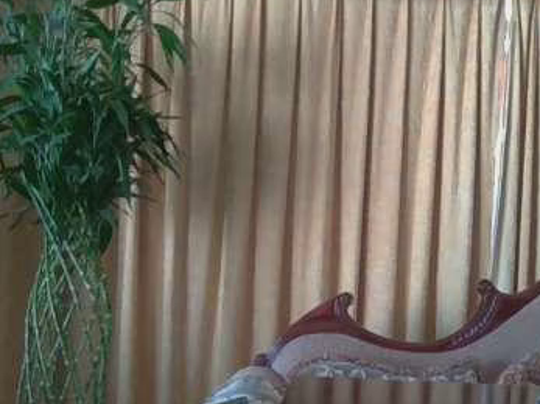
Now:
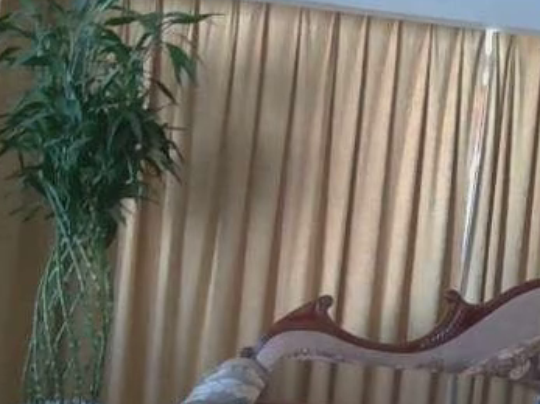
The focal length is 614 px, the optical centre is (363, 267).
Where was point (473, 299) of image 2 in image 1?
[506, 288]
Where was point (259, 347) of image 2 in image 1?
[274, 353]
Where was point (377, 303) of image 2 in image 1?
[401, 298]
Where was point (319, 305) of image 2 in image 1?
[338, 303]
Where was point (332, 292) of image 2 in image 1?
[351, 289]
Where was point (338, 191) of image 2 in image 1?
[352, 178]
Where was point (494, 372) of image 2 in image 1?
[537, 370]
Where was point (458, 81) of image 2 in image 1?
[477, 49]
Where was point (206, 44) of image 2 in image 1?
[199, 25]
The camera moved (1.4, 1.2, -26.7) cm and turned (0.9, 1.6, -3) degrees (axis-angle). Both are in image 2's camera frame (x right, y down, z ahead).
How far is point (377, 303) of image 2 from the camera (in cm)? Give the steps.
In image 1: (401, 298)
Lens distortion: small
Corrected for the turn = (401, 298) rotated by (-0.9, -1.6, 3) degrees = (382, 309)
Disparity in y = 309 - 303 = 6 px, too small to triangulate
Depth: about 325.6 cm
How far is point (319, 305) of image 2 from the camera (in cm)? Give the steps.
In image 1: (338, 303)
Lens distortion: small
Corrected for the turn = (338, 303) rotated by (-0.9, -1.6, 3) degrees = (319, 311)
Disparity in y = 311 - 305 = 6 px, too small to triangulate
Depth: about 268.6 cm
